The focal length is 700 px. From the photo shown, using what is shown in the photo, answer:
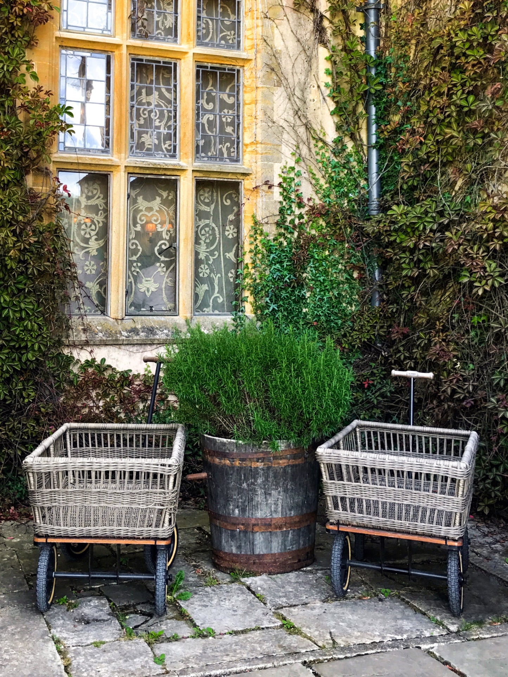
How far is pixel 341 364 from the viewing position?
404cm

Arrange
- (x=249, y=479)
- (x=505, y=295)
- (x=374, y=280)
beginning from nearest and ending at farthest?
(x=249, y=479) < (x=505, y=295) < (x=374, y=280)

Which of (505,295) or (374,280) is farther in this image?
(374,280)

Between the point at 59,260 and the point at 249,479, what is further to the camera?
the point at 59,260

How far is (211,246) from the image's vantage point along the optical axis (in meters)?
5.86

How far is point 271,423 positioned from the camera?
3873mm

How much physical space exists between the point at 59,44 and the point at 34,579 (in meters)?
3.88

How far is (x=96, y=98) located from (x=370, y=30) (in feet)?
7.68

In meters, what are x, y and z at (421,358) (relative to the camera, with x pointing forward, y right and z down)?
(5.48, 1.31, 0.15)

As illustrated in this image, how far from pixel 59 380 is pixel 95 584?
1.82m

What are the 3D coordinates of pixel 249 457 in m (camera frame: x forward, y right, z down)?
(3.97, -0.03, 0.67)

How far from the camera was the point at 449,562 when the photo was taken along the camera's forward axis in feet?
11.7

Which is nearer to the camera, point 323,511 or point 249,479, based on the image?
point 249,479

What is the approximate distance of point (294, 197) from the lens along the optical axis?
5867 mm

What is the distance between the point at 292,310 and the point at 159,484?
2550 mm

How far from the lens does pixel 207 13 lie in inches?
228

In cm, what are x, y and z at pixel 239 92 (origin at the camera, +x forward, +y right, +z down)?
(589, -12, -207)

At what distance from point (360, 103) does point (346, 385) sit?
3.00 m

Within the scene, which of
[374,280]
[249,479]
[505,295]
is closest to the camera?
[249,479]

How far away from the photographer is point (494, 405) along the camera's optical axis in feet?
16.1

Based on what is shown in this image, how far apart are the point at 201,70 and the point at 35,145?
1575 mm

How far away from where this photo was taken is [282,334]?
4250 mm

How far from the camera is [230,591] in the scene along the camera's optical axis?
3855mm
